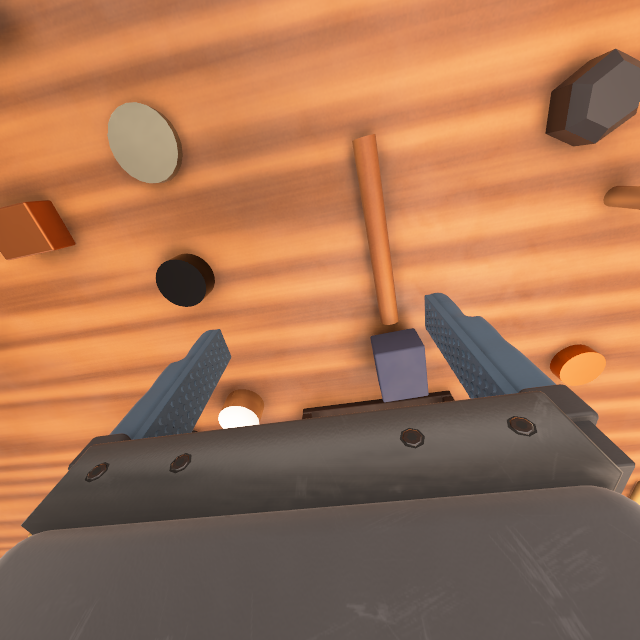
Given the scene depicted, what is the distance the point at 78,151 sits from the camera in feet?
0.744

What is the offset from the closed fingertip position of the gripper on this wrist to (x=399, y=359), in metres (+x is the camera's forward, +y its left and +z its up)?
(0.100, -0.072, -0.032)

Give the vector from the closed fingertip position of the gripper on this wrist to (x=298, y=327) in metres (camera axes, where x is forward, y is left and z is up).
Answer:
(0.144, 0.024, -0.004)

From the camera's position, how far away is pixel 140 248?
0.262m

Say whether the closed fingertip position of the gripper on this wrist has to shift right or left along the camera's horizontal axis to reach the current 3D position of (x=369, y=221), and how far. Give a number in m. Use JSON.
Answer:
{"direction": "right", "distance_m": 0.041}

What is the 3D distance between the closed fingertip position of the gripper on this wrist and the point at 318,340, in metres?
0.151

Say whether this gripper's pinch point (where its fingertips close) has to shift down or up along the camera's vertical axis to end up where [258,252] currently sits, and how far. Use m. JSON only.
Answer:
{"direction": "up", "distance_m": 0.068}

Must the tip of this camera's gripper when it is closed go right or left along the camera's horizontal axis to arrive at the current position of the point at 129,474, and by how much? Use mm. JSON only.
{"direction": "left", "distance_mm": 43}

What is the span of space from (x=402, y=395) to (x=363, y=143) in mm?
222

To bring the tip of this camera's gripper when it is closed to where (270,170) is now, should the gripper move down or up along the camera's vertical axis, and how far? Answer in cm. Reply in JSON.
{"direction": "up", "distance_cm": 12.8}

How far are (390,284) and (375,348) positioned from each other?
6.1 centimetres

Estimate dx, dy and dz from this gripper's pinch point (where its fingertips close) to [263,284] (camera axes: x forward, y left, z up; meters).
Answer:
(0.122, 0.057, 0.040)

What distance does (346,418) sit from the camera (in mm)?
63

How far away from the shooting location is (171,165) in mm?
222

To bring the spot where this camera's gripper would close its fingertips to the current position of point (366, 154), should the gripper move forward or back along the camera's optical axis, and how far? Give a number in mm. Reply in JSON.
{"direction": "forward", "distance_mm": 55}

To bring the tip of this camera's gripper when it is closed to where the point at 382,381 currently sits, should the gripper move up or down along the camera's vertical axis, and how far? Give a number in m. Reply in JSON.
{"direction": "down", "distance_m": 0.055}

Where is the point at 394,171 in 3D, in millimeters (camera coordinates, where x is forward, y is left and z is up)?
(227, -61, 122)

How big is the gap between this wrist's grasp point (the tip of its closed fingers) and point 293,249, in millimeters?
130

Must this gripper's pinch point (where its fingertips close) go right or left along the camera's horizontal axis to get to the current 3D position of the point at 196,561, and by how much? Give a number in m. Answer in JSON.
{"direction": "left", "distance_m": 0.020}
